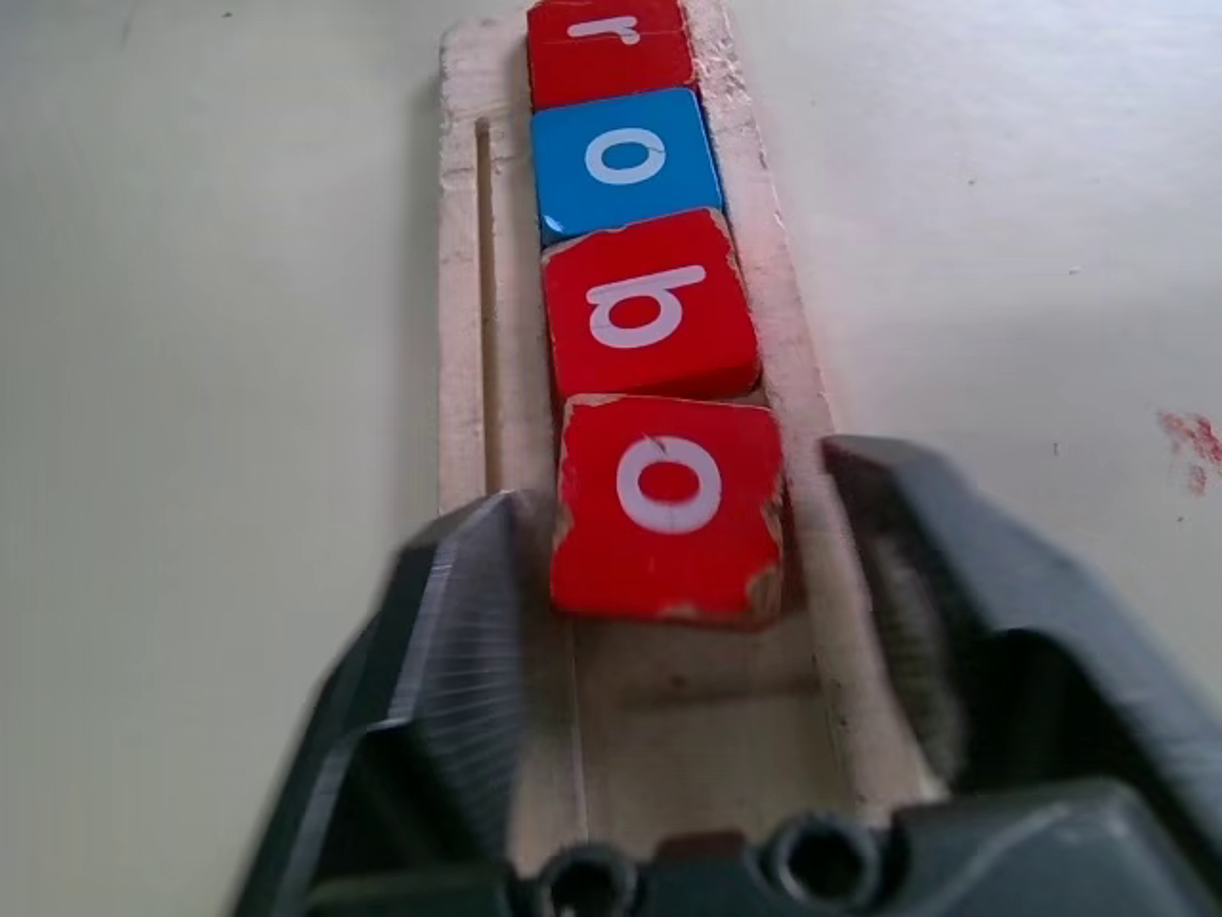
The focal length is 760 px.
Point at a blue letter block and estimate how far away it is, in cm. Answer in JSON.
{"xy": [621, 161], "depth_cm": 13.1}
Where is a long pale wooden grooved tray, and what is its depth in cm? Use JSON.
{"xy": [669, 730], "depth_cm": 10.1}
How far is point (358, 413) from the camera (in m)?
0.129
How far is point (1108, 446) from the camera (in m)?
0.115
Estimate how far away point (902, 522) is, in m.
0.080
